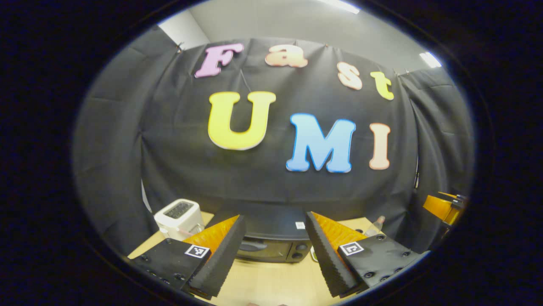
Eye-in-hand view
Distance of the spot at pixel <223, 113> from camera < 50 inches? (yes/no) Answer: Yes.
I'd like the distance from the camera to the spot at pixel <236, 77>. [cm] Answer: Approx. 65.1 centimeters.
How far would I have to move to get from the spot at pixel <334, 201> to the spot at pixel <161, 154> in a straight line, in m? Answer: Approx. 1.133 meters.
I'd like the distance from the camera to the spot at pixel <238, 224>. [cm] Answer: Approx. 12.2 centimeters.
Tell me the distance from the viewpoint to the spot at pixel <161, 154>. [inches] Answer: Approx. 26.2 inches.
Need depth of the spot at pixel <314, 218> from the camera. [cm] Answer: Approx. 12.5 centimeters.
